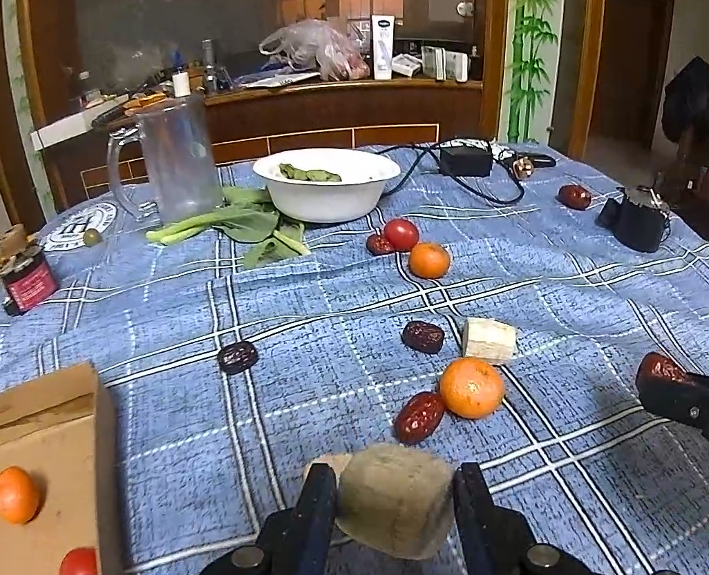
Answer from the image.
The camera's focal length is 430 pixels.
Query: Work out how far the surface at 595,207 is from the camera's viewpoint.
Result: The surface at 595,207 lies at roughly 480mm from the camera.
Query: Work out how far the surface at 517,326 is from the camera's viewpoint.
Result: The surface at 517,326 lies at roughly 289mm from the camera.
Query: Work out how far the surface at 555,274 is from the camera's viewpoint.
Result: The surface at 555,274 lies at roughly 350mm from the camera.
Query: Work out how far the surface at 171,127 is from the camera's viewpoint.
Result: The surface at 171,127 lies at roughly 395mm from the camera.
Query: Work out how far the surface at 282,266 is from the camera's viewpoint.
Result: The surface at 282,266 lies at roughly 339mm from the camera.
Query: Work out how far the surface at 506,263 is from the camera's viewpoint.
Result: The surface at 506,263 lies at roughly 365mm from the camera.
